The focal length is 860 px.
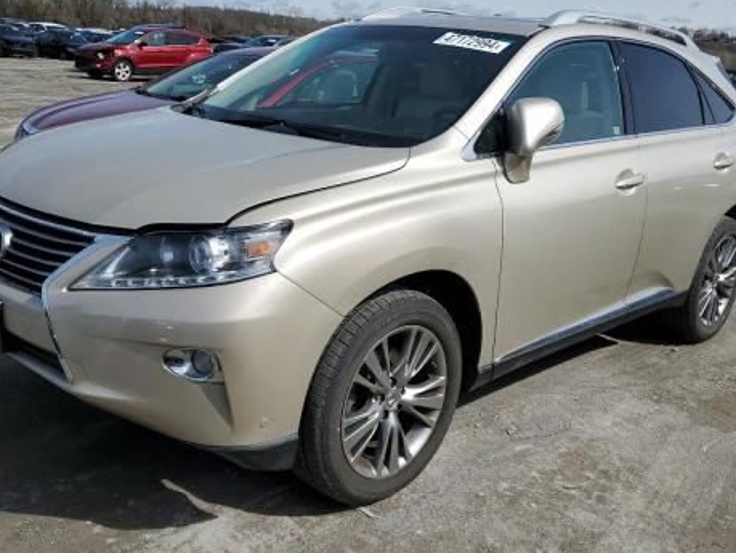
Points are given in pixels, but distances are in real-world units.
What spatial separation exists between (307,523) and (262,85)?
83.5 inches

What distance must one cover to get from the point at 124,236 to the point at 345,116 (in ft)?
4.30

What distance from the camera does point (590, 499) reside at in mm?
3370

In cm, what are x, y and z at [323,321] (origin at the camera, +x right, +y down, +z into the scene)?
(-14, 14, 272)

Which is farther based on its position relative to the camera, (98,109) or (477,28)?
(98,109)

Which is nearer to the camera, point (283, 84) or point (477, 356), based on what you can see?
point (477, 356)

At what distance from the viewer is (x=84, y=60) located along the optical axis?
27.0 metres

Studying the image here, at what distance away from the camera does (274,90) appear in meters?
4.06

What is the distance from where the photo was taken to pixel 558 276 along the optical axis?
3672 mm

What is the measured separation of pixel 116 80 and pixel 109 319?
85.4 feet

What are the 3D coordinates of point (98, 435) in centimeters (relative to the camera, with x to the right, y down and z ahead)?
(-111, 65, 354)

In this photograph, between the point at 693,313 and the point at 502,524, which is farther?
the point at 693,313

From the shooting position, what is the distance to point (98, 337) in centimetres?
262

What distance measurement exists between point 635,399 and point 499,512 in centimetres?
141

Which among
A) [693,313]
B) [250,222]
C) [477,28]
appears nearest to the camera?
[250,222]

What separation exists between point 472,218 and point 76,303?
1429 mm

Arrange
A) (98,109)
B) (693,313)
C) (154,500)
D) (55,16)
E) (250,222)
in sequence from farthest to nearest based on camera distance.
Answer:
(55,16) > (98,109) > (693,313) > (154,500) > (250,222)

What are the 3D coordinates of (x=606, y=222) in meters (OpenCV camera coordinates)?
(1.06, -0.24, 3.85)

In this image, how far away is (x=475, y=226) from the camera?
126 inches

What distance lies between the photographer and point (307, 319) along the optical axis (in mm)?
2666

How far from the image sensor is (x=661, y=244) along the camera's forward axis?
4.34 metres

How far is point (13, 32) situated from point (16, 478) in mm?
40531

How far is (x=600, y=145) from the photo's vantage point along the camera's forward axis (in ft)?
12.8
